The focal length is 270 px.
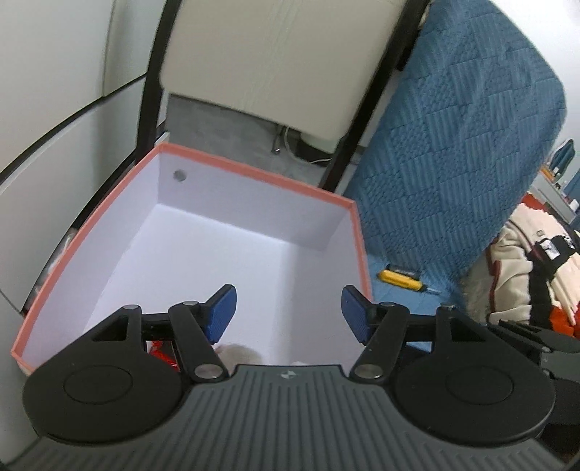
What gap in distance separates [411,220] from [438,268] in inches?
6.52

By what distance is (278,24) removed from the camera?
306mm

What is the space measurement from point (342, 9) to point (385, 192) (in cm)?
29.8

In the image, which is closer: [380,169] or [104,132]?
[380,169]

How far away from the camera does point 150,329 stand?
0.278ft

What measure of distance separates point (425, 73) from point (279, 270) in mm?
378

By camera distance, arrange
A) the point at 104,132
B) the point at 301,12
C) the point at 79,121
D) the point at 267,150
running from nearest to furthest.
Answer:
the point at 301,12, the point at 79,121, the point at 104,132, the point at 267,150

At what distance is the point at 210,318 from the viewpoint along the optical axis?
0.099 metres

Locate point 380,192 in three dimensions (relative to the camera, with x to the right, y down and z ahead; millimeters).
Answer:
(149, -58, 426)

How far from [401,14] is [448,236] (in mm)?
421

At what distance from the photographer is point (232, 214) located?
45.2 centimetres

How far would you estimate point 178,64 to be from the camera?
34.1 cm

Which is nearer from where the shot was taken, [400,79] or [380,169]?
[400,79]

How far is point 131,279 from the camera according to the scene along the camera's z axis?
33.2 centimetres

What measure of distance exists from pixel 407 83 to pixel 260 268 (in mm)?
360

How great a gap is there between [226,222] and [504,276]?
22.56 inches

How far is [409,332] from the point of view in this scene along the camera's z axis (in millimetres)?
88

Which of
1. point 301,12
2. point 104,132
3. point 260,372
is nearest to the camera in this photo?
point 260,372

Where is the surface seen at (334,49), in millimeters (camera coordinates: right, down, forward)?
(64, -255, 324)

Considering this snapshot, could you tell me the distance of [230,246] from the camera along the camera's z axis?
0.436 metres

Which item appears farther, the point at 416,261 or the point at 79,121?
the point at 416,261

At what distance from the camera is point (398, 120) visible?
351 millimetres

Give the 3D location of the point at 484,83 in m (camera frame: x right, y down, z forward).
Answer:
(0.309, -0.229, 0.300)
